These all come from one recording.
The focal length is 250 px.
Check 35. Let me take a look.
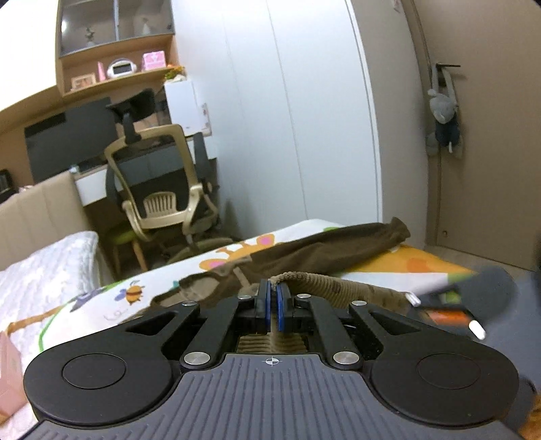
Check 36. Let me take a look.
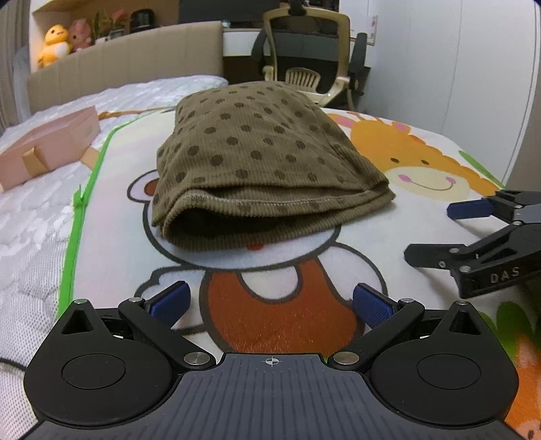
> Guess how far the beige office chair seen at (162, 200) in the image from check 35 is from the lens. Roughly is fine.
approximately 1.2 m
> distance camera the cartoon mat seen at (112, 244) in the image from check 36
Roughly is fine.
approximately 0.2 m
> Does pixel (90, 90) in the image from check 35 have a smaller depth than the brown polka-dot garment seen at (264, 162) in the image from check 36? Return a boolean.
false
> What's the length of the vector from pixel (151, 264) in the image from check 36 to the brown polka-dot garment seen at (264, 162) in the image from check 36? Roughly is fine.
approximately 0.1 m
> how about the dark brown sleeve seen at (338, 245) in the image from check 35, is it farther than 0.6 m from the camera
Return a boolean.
false
